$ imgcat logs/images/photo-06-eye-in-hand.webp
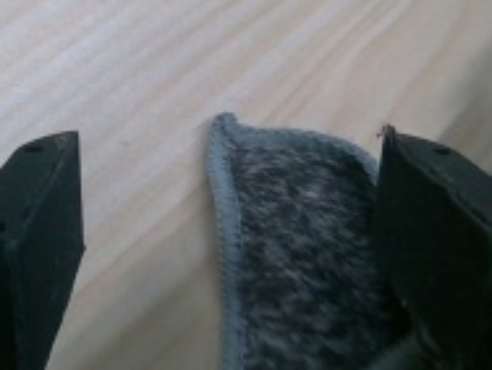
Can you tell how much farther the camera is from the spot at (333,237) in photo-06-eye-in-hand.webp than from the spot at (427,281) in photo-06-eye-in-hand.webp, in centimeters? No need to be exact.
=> 5 centimetres
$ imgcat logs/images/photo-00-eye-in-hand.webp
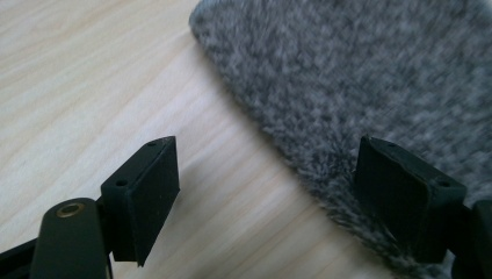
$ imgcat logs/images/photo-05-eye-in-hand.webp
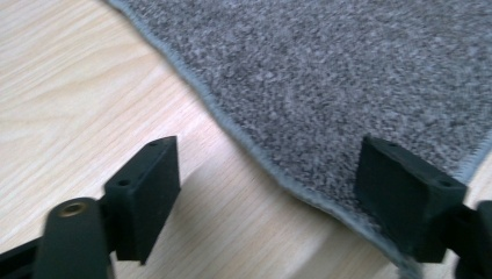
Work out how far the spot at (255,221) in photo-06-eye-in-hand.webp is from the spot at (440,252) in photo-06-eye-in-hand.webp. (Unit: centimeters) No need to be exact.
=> 6 centimetres
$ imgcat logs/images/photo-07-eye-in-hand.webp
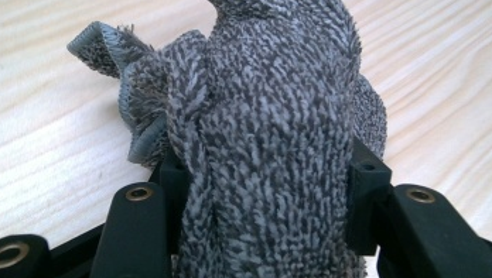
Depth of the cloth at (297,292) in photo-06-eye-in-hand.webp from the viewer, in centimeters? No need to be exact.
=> 13 centimetres
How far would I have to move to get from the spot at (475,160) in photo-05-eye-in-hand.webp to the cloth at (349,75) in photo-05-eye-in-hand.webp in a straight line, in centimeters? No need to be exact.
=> 6 centimetres
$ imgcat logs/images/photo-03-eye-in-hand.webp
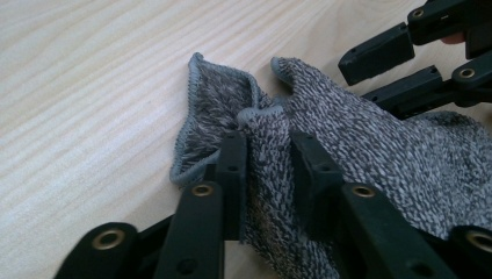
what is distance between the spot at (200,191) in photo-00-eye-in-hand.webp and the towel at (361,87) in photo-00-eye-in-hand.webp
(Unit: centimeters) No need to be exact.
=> 8 centimetres
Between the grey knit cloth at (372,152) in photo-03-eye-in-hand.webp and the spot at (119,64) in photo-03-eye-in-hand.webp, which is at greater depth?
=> the spot at (119,64) in photo-03-eye-in-hand.webp
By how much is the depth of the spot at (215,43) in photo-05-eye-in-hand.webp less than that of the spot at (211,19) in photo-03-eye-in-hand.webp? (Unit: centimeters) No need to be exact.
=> 4 centimetres
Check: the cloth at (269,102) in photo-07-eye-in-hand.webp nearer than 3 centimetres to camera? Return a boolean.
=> false
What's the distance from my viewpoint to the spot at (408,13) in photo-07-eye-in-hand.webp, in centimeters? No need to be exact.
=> 21 centimetres
